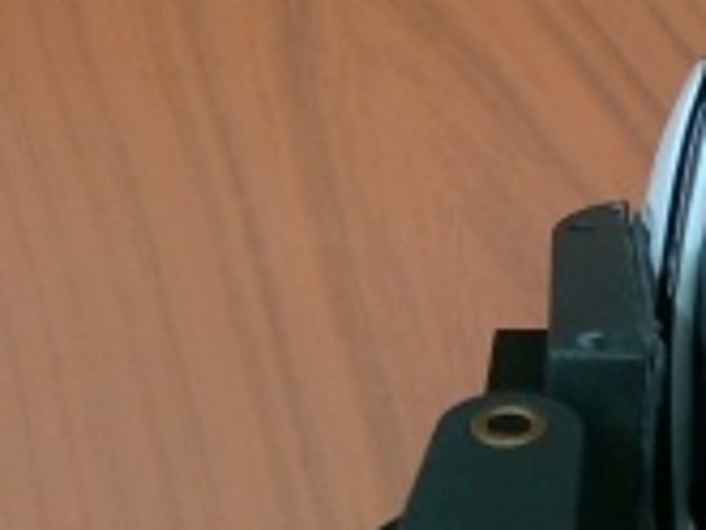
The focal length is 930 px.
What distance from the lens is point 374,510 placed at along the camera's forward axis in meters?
0.139

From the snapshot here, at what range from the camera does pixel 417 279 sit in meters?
0.151

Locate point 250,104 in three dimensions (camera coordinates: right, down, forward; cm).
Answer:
(-1.7, -2.9, 17.4)

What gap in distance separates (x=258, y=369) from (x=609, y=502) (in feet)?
0.286

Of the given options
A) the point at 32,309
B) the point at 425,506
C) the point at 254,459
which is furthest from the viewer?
the point at 32,309

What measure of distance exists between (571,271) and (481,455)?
26mm

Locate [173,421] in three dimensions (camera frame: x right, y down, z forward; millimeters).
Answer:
(-26, 24, 153)

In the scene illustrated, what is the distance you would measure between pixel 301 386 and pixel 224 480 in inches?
0.68

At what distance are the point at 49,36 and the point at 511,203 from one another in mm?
99

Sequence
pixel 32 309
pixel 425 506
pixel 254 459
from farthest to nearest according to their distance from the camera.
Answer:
pixel 32 309
pixel 254 459
pixel 425 506

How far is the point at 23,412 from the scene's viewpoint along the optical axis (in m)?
0.161

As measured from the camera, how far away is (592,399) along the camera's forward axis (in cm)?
7.2

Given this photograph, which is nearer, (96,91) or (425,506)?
(425,506)

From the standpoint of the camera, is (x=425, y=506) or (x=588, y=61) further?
(x=588, y=61)

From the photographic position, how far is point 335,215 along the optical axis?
6.29 inches

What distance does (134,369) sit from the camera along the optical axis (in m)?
0.159

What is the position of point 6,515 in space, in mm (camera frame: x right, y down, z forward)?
(-50, 37, 155)

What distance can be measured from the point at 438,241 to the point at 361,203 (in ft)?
0.051

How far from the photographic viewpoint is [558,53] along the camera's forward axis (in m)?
0.161

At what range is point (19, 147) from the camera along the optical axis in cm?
18.4

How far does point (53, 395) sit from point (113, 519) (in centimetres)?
2.3

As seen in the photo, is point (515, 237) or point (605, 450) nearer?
point (605, 450)

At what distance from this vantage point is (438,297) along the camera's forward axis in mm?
149
